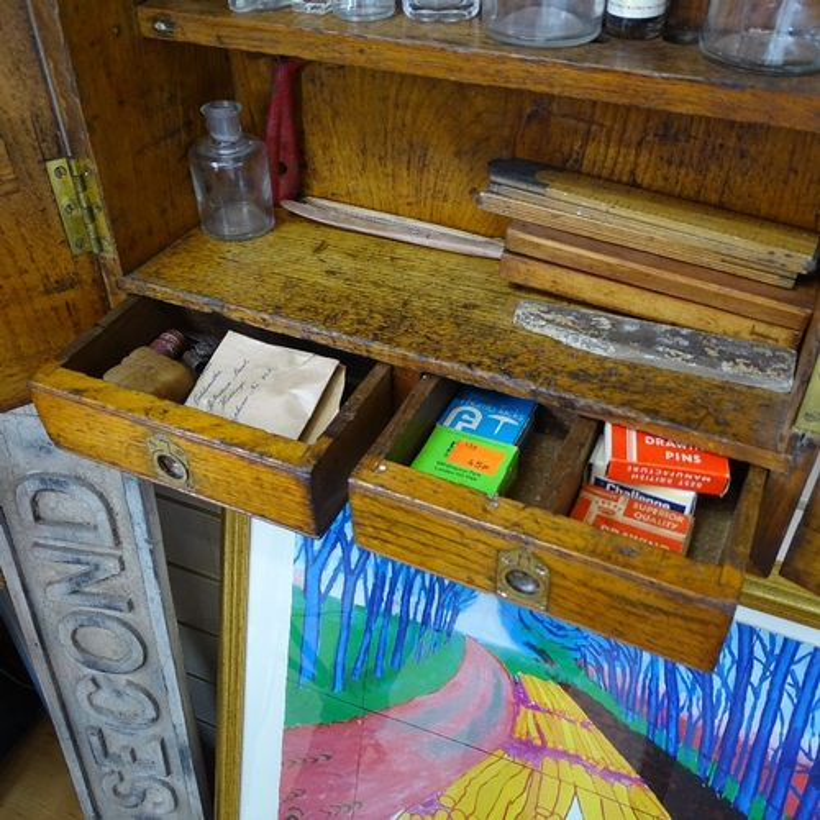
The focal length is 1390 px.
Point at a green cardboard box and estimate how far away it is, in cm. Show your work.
Location: (468, 460)
Endpoints: (422, 450), (515, 471)
Apparent span = √((515 - 422)² + (471 - 450)²) = 95 px
Actual span ≈ 4.9 cm
Distance = focal length · actual span / apparent span = 1390 · 4.9 / 95 = 71.7 cm
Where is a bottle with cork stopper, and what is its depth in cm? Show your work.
Location: (156, 369)
Endpoints: (104, 376), (184, 366)
Apparent span = √((184 - 104)² + (376 - 366)²) = 81 px
Actual span ≈ 4.5 cm
Distance = focal length · actual span / apparent span = 1390 · 4.5 / 81 = 77.2 cm
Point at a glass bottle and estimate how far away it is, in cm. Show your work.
Location: (232, 176)
Endpoints: (217, 100), (241, 238)
Apparent span = √((241 - 217)² + (238 - 100)²) = 140 px
Actual span ≈ 8.4 cm
Distance = focal length · actual span / apparent span = 1390 · 8.4 / 140 = 83.4 cm
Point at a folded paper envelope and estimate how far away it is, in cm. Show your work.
Location: (269, 387)
Endpoints: (200, 376), (340, 400)
Apparent span = √((340 - 200)² + (400 - 376)²) = 142 px
Actual span ≈ 7.8 cm
Distance = focal length · actual span / apparent span = 1390 · 7.8 / 142 = 76.4 cm
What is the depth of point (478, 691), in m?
0.923
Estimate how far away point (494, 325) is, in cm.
76.3
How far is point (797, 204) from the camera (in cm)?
74.3
